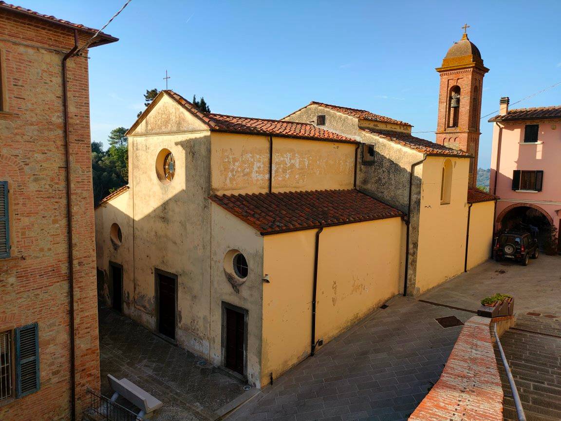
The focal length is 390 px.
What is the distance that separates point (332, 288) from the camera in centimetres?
1141

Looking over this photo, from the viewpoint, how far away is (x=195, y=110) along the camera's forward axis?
10.9m

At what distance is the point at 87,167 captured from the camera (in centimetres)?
806

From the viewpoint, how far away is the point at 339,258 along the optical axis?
37.9 ft

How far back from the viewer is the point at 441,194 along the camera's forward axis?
16328mm

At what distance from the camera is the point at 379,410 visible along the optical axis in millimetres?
8281

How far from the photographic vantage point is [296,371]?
394 inches

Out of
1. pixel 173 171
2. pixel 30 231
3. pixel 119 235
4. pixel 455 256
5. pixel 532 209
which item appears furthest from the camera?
pixel 532 209

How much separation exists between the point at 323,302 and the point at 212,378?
11.6 feet

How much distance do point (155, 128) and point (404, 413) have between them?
10.1m

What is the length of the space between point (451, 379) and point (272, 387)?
16.4 ft

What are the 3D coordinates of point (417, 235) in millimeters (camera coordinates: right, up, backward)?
(4991, -913, -14297)

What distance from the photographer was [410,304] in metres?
14.0

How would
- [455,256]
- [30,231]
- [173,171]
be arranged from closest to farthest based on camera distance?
[30,231] → [173,171] → [455,256]

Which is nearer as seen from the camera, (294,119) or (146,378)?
(146,378)

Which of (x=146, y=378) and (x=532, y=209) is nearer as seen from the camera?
(x=146, y=378)

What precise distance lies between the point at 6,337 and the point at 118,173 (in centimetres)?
3764

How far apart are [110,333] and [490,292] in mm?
13987

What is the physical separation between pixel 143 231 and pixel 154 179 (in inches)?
70.1

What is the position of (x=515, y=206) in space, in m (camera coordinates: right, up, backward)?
(13.35, 0.21, -22.31)

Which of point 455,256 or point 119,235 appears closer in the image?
point 119,235

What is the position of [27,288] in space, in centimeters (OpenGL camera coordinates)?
(-476, -147, -737)

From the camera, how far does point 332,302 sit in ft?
37.6
